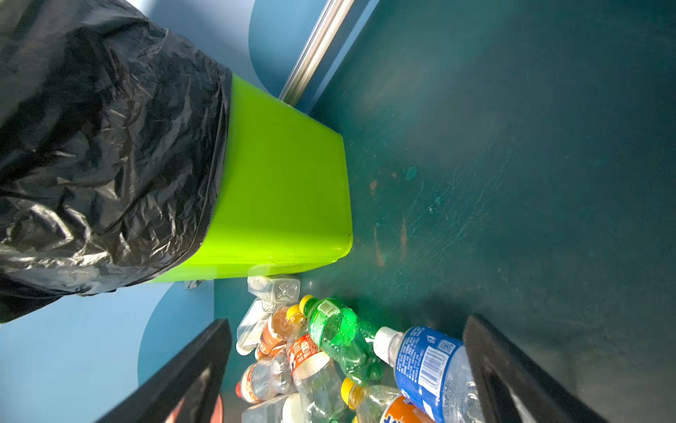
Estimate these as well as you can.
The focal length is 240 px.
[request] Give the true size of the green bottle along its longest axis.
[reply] Approximately 15.4 centimeters.
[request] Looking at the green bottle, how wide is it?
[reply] Approximately 6.0 centimeters.
